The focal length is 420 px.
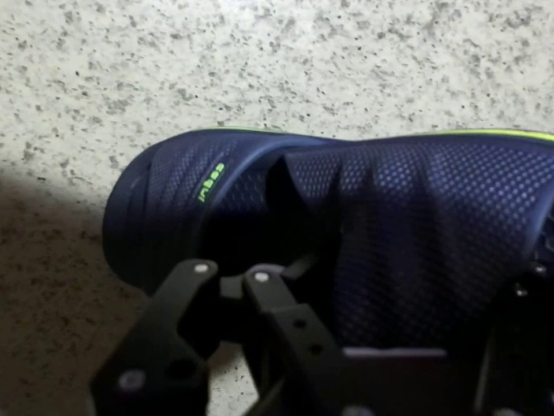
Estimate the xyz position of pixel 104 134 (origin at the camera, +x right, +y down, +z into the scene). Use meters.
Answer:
(-0.125, -0.053, 0.300)

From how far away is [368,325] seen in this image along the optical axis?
13.7 cm

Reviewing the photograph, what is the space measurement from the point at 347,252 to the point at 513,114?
30.2 cm

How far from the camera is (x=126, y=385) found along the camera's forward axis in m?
0.083

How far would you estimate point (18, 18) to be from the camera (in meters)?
0.262

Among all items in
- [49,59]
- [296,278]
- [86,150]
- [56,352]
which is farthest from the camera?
[56,352]

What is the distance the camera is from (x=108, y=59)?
283 millimetres

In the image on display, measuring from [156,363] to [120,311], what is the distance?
0.289m

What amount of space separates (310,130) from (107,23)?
163 millimetres

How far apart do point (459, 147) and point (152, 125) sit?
221 millimetres

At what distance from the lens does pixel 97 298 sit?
0.343 meters

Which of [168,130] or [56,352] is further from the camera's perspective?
[56,352]

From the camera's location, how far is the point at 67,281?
13.04 inches

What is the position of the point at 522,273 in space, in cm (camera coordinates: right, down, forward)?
(7.2, 1.9, 13.1)

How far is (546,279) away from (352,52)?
0.238m

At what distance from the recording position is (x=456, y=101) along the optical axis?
0.356 m

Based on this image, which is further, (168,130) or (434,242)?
(168,130)

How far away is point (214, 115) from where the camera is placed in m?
0.314

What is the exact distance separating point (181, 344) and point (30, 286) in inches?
11.39

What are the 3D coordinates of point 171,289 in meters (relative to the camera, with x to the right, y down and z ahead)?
(-0.030, 0.023, 0.118)

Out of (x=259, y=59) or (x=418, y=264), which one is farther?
(x=259, y=59)

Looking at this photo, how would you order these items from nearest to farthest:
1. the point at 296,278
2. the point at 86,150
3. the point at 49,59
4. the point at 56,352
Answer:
the point at 296,278 < the point at 49,59 < the point at 86,150 < the point at 56,352

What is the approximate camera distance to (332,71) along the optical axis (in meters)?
0.323
